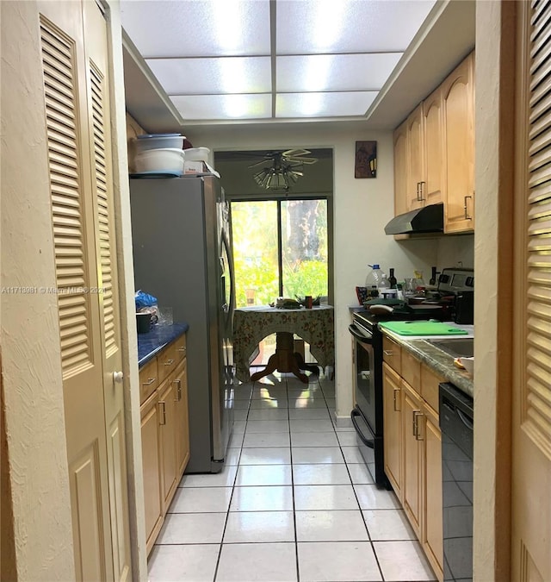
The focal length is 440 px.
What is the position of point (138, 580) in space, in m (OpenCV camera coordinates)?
(-0.46, 0.97, 1.48)

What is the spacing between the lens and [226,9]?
178 centimetres

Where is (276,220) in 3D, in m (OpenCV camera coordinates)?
(0.02, -0.90, 5.56)

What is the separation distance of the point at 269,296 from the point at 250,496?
3.39 meters

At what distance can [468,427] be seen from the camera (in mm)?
1248

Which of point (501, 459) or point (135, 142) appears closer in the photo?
point (501, 459)

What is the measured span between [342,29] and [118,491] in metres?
2.03

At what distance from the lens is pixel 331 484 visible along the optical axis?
2.51 m

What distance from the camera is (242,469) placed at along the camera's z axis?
8.94ft

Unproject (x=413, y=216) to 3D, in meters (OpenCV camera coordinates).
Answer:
(0.82, -0.44, 2.61)

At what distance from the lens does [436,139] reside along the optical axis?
2531 millimetres

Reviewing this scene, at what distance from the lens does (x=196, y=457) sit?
268 cm

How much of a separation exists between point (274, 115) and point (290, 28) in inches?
44.3

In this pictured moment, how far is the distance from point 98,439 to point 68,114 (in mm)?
834

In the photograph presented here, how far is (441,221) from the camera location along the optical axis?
8.40ft

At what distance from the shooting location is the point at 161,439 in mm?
2041

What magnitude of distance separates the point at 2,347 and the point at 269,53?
1980mm

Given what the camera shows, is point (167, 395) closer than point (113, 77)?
No

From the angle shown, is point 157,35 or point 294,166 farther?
point 294,166

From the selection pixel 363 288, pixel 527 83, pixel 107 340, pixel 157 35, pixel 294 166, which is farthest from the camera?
pixel 294 166

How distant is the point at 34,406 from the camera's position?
28.2 inches

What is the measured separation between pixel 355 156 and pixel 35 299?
3.00 meters

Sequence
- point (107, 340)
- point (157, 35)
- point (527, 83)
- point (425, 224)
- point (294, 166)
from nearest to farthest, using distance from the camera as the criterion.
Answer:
point (527, 83) → point (107, 340) → point (157, 35) → point (425, 224) → point (294, 166)
